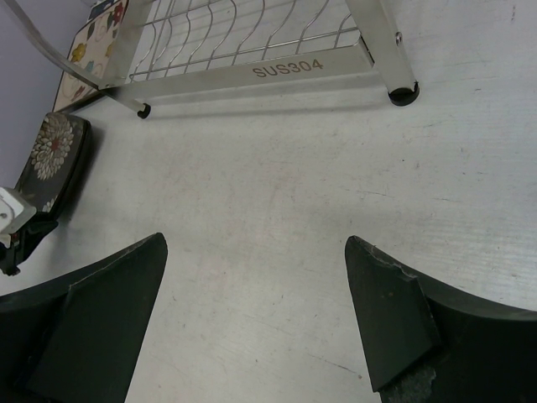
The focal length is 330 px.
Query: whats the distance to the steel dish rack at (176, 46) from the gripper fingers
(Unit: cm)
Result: Approximately 44.8cm.
